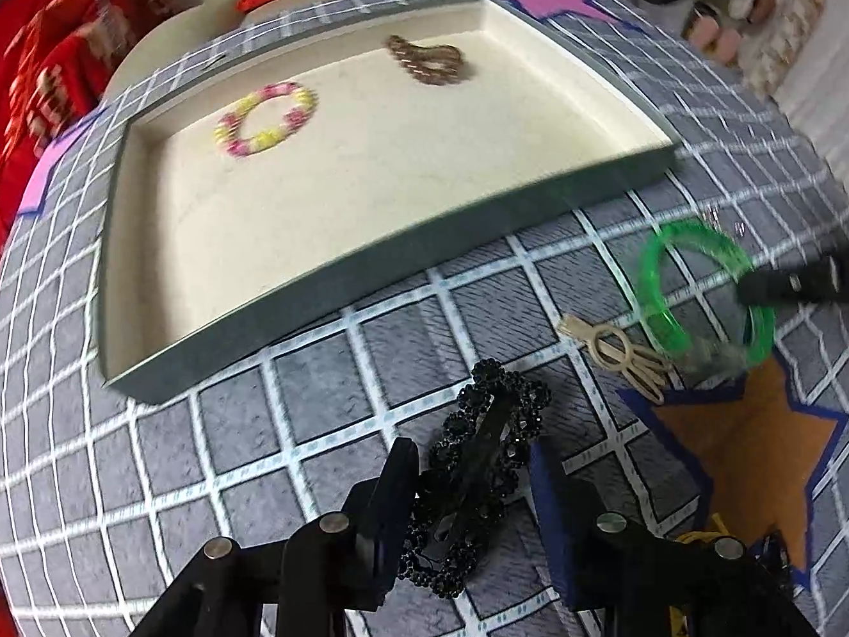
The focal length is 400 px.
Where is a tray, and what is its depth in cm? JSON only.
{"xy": [221, 254], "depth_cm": 15.8}
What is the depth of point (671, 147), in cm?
16.5
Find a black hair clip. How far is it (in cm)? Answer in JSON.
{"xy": [467, 479], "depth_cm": 11.1}
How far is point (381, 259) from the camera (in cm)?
13.8
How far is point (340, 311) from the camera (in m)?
0.154
